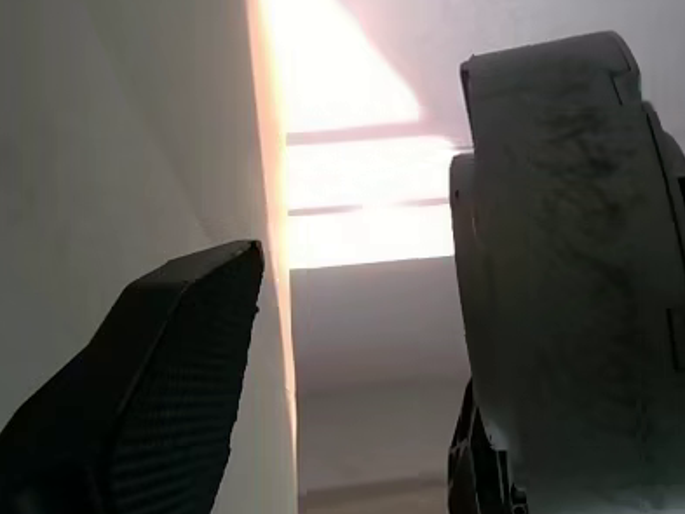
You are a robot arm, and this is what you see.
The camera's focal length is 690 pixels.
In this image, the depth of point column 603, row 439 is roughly 3.7 in.
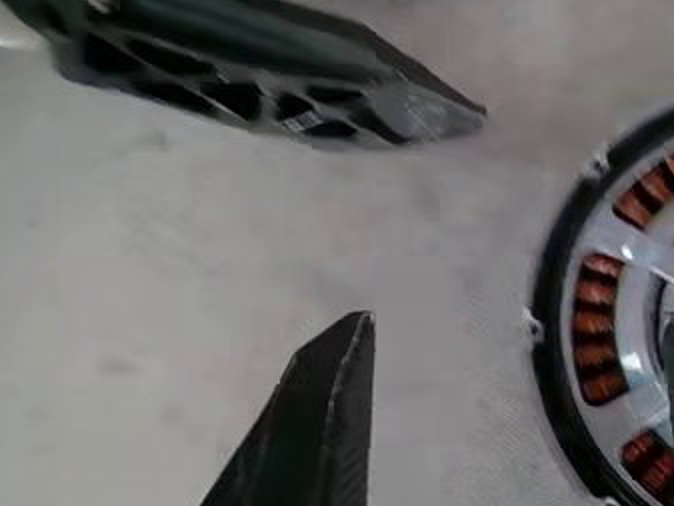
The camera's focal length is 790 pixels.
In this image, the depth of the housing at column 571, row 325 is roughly 5.5 in.
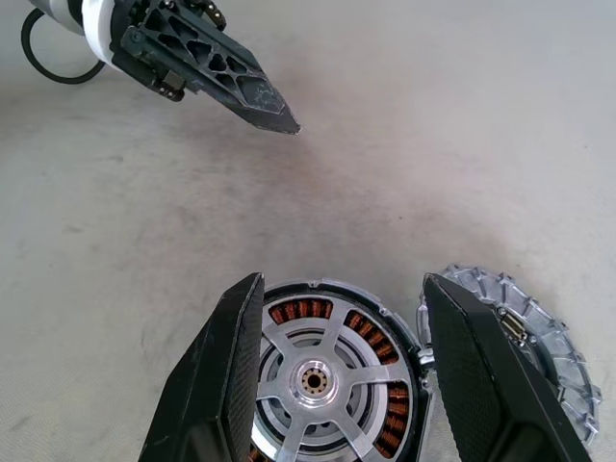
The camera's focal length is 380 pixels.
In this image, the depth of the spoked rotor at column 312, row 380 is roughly 5.6 in.
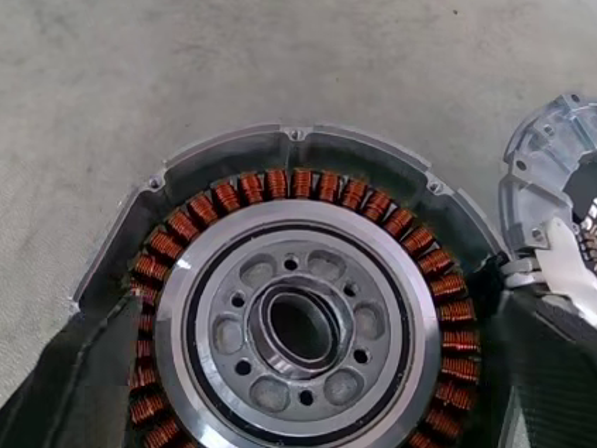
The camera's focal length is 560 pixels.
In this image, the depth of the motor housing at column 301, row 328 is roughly 4.5 in.
